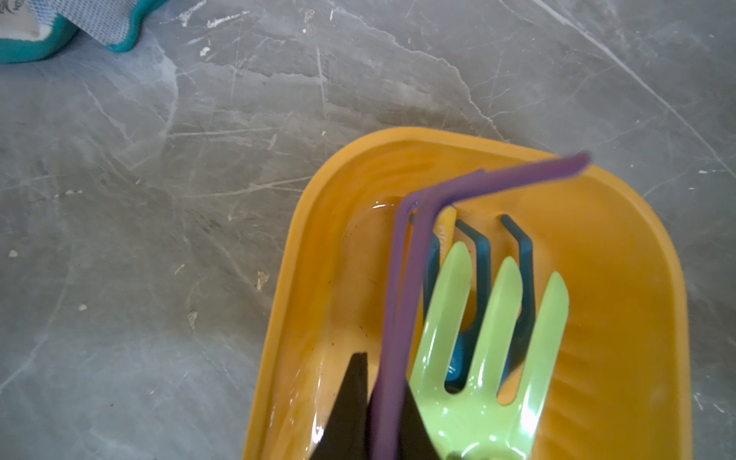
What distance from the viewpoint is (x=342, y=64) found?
0.596ft

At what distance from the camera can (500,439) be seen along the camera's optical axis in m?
0.121

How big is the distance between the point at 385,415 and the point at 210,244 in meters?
0.141

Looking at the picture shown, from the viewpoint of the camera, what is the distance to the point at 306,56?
7.09 inches

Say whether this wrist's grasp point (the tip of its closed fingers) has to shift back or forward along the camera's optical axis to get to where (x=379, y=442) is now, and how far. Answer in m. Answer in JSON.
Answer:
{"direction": "back", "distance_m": 0.036}

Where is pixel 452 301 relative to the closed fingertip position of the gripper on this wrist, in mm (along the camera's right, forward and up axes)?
(37, 20, 18)

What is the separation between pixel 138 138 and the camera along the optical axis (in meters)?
0.163

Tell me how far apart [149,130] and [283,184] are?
0.091m

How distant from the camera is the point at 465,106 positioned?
18.5cm

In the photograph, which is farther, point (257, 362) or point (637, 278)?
point (257, 362)

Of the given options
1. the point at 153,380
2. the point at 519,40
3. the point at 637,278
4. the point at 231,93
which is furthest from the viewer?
the point at 519,40

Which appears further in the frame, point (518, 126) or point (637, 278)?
point (518, 126)

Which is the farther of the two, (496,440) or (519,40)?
(519,40)

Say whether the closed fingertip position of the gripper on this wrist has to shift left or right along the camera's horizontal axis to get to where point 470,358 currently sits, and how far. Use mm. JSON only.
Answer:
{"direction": "right", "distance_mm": 48}

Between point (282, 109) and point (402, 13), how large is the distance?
11.2 cm

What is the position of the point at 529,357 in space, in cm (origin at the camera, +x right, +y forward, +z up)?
(7.6, 12.2, -6.0)

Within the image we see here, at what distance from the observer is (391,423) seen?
6.3 cm

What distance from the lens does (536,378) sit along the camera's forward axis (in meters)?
0.123

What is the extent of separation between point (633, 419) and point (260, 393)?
0.523 feet

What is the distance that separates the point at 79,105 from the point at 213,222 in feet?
0.364

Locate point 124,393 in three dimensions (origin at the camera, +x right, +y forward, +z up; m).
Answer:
(-0.137, 0.143, -0.089)

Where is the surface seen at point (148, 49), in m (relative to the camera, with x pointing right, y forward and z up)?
(-0.148, 0.171, 0.108)

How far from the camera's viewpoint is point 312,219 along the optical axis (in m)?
0.106

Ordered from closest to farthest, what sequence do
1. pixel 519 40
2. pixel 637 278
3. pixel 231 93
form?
pixel 637 278
pixel 231 93
pixel 519 40

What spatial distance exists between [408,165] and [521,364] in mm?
106

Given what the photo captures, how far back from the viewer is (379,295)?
15.8 cm

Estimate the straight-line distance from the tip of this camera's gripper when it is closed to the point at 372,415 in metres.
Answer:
0.028
